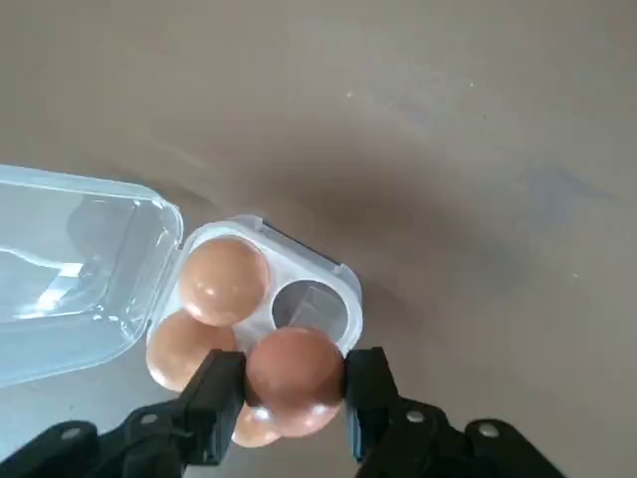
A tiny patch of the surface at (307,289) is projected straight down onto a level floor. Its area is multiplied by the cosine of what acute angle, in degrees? 8
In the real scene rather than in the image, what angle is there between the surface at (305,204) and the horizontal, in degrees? 0
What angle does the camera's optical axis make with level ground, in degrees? 73
